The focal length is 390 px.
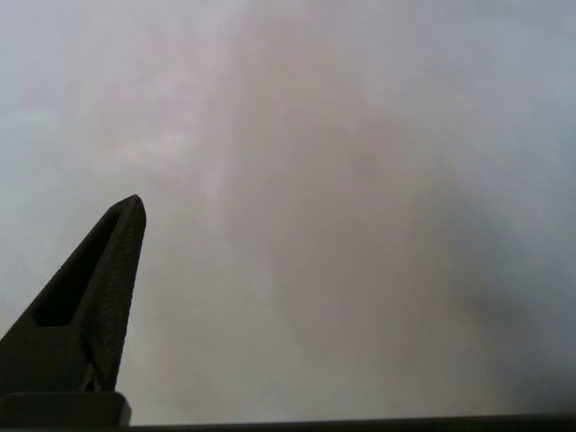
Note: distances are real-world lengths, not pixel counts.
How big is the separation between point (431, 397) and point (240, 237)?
184 millimetres

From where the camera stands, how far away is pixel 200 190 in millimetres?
269

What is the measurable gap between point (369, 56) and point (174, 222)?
0.175 metres

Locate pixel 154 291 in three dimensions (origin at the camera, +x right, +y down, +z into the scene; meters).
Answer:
(-0.096, 0.055, 0.273)

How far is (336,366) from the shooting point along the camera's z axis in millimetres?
287

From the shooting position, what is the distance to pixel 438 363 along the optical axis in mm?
291

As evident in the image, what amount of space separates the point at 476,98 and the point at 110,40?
24.9cm

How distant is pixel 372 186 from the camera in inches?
10.84

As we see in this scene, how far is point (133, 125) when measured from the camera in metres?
0.261

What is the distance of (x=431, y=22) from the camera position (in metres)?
0.269

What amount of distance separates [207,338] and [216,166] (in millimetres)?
124

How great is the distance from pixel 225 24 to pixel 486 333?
0.280m

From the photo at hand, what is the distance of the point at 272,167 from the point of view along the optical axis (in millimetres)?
270

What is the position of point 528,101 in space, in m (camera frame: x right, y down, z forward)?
(0.159, -0.076, 0.273)

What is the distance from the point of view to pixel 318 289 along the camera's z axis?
11.00 inches

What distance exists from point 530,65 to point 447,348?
0.200m

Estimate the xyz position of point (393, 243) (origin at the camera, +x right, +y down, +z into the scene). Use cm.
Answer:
(7.2, 1.9, 27.9)

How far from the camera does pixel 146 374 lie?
0.280m
